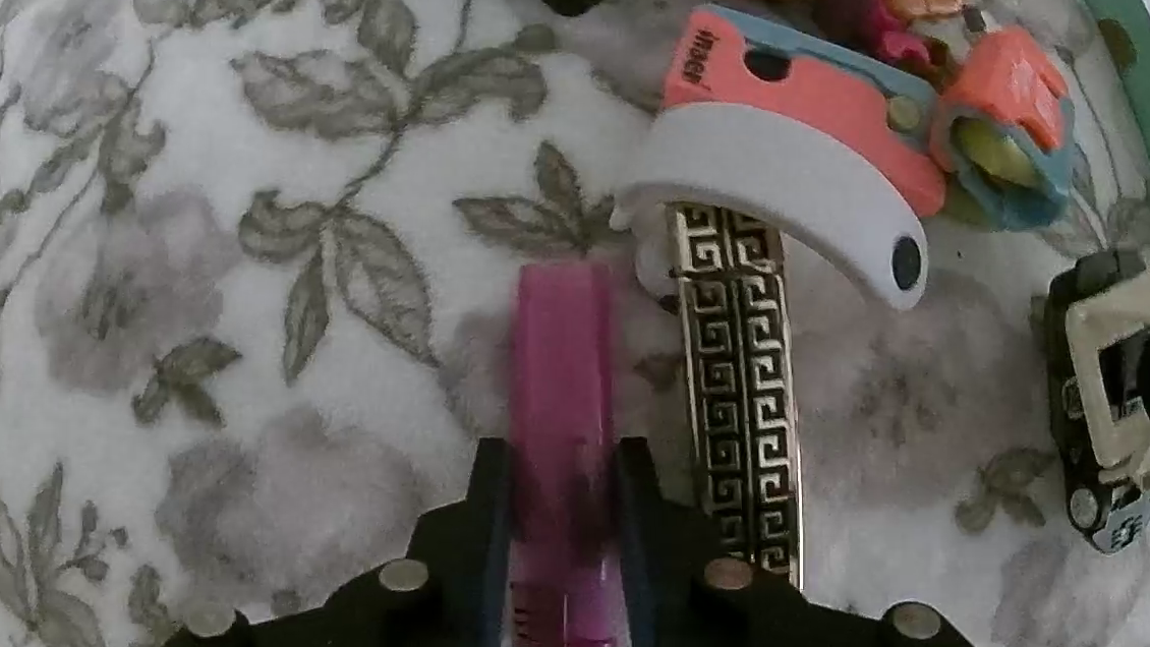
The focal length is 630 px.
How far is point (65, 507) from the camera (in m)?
0.128
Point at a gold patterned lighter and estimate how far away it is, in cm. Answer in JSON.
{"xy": [730, 256], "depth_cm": 11.4}
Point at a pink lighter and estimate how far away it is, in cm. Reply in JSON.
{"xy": [566, 596], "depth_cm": 11.1}
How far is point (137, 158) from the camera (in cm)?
15.7
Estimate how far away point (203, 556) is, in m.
0.125
